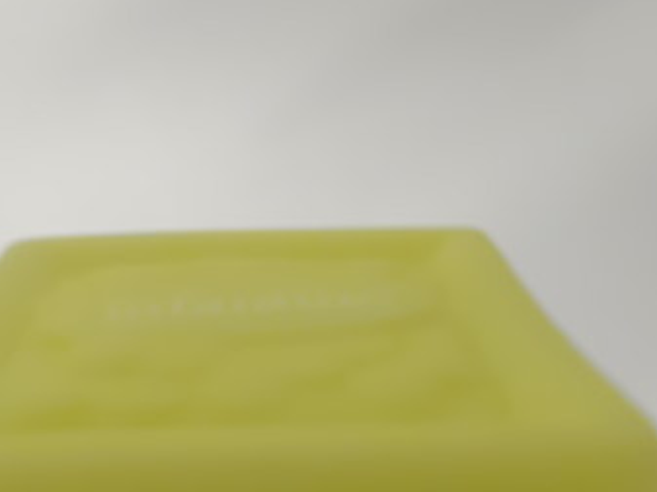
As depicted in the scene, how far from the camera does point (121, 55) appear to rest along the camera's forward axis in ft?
1.140

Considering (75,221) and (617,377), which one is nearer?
(75,221)

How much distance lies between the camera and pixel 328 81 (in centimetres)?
35.4

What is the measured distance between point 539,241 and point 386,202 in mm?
59

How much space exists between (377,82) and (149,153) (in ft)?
0.282

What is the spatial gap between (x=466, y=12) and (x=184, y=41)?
9.9 centimetres

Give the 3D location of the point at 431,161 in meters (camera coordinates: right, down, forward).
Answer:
(0.037, -0.031, 0.364)

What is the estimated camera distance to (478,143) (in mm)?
363

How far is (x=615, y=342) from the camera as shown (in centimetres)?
38.6

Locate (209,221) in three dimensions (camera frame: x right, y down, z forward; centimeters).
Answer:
(-4.4, -0.9, 36.4)

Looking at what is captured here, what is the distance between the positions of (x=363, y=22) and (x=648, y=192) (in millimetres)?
121

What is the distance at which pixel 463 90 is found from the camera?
35.8cm

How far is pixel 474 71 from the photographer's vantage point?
0.356 m

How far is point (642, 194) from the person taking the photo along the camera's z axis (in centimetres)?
37.1

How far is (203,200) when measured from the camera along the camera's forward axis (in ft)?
1.190

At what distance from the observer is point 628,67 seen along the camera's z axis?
35.9 centimetres

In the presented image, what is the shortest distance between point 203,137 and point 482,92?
10.1cm

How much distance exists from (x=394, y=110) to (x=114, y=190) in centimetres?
10.6

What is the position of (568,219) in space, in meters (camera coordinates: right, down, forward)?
(0.088, -0.010, 0.372)
